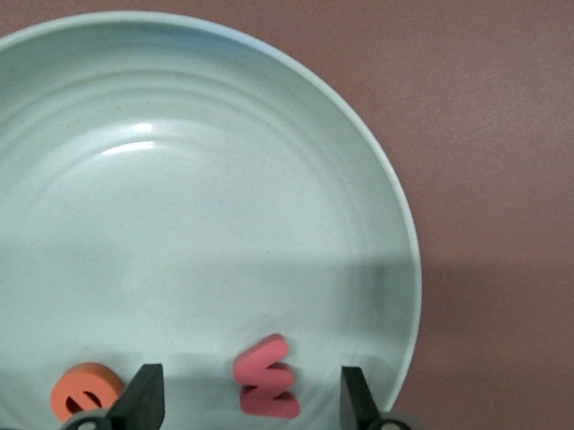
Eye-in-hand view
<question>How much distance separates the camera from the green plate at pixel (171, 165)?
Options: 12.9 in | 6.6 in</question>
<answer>6.6 in</answer>
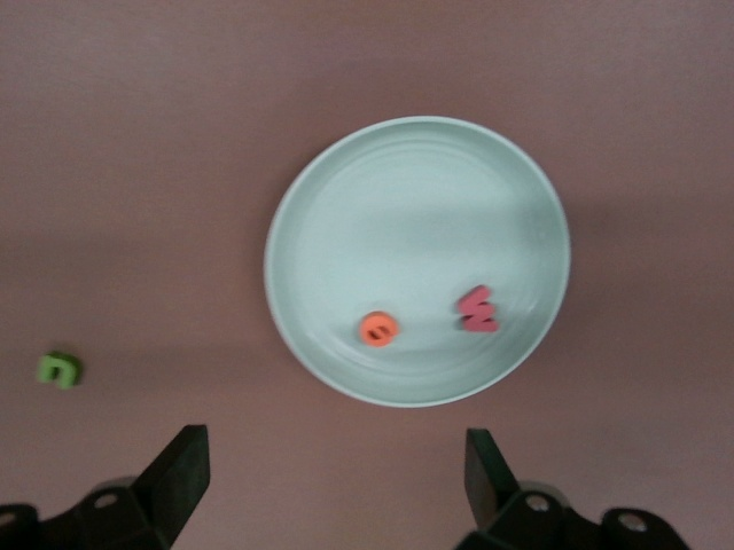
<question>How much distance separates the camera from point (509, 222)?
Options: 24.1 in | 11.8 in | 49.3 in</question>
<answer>11.8 in</answer>
